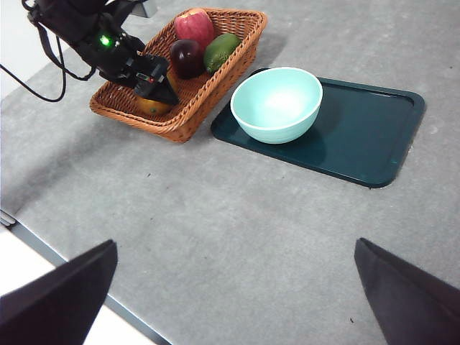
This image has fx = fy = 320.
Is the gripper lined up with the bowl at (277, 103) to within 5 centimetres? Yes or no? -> no
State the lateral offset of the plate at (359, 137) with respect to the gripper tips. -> Roughly 15.9 centimetres right for the plate at (359, 137).
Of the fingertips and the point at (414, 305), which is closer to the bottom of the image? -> The point at (414, 305) is closer to the bottom edge than the fingertips.
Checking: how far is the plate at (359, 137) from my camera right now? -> About 41.9 centimetres.
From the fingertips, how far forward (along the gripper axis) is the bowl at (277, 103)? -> Around 37.1 centimetres forward.
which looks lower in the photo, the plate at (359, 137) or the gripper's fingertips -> In the photo, the gripper's fingertips appear lower than the plate at (359, 137).
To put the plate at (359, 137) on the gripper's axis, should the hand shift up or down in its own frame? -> The gripper should go down.
